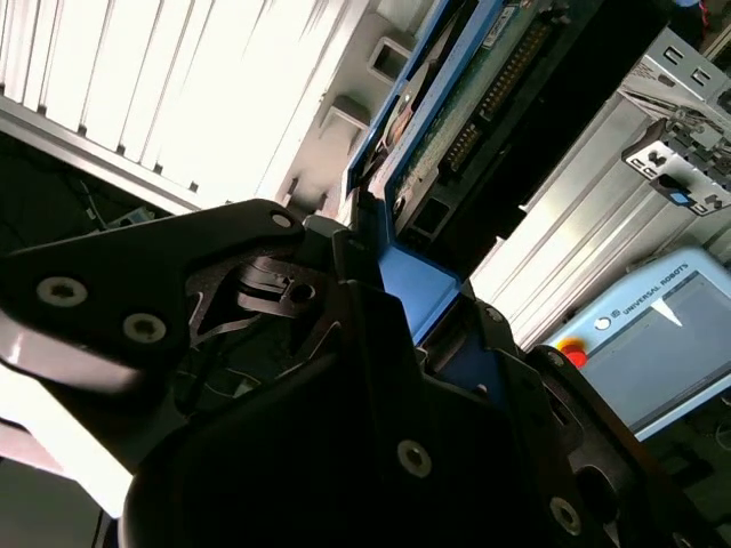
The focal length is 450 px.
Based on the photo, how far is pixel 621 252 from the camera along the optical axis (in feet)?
1.66

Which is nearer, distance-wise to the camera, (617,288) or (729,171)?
(729,171)

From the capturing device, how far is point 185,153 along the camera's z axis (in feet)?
1.51

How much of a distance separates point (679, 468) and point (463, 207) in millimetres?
2434

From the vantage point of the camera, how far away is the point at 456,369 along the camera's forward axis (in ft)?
0.39

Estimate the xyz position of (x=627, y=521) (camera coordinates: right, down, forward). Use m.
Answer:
(0.053, 0.050, 0.090)

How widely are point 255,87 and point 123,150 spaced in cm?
15.7

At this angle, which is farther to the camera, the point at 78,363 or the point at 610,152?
the point at 610,152

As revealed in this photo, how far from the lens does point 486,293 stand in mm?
539

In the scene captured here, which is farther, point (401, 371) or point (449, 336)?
point (449, 336)

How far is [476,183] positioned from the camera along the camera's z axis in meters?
0.12

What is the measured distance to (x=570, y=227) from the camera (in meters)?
0.49

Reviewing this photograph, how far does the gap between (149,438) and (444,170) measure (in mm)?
95

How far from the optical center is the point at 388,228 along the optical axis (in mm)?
133

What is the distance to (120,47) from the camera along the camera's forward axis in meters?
0.41

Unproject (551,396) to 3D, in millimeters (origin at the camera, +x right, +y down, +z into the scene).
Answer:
(48, 32, 115)

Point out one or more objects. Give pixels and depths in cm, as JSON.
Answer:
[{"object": "disk", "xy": [480, 103], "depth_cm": 11.7}, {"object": "teach pendant", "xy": [651, 331], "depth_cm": 52.2}]

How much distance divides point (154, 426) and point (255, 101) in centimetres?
41.8
